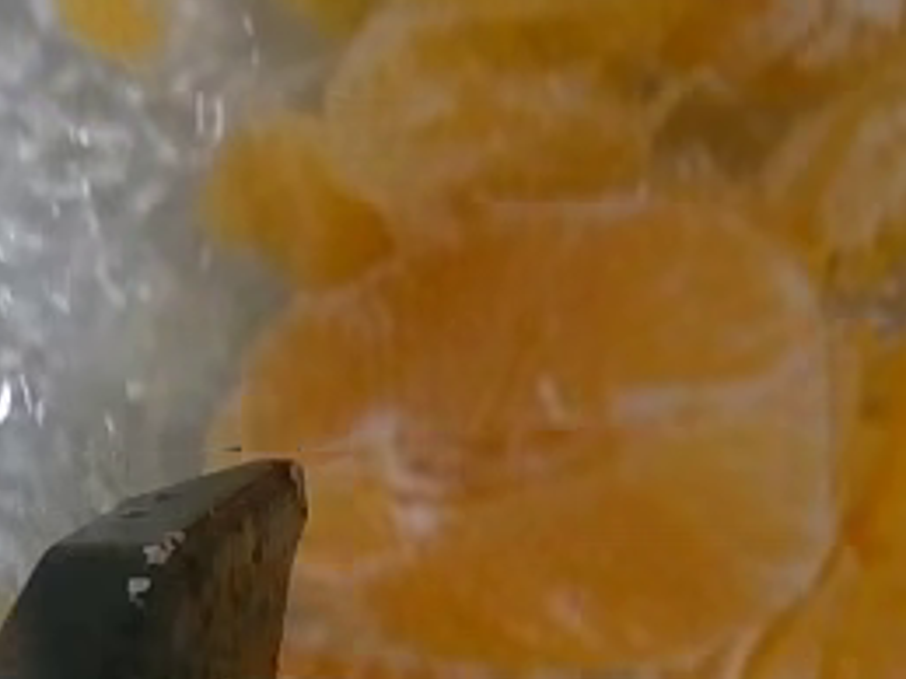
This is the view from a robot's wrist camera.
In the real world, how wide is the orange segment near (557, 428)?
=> about 1.9 in
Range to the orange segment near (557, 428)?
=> about 4.6 in
